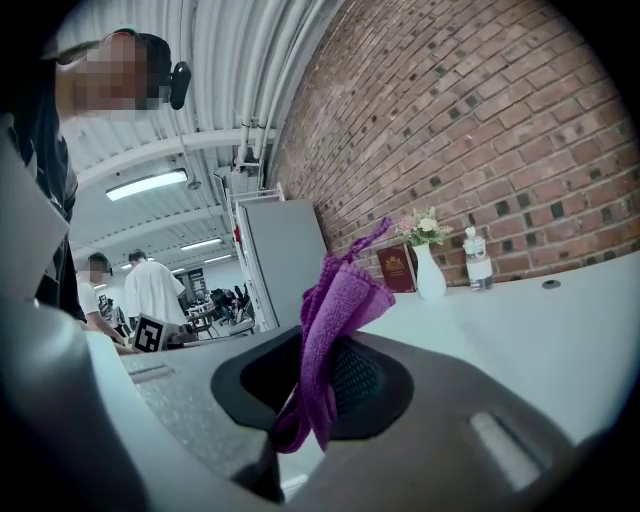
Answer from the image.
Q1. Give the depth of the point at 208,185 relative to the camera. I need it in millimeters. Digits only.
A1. 2354

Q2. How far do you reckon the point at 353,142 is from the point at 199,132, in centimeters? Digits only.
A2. 195.9

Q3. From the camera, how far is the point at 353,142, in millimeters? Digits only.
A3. 729

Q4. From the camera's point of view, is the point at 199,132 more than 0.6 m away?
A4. Yes

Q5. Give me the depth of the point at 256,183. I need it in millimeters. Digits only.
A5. 2366

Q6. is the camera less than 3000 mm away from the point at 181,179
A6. Yes

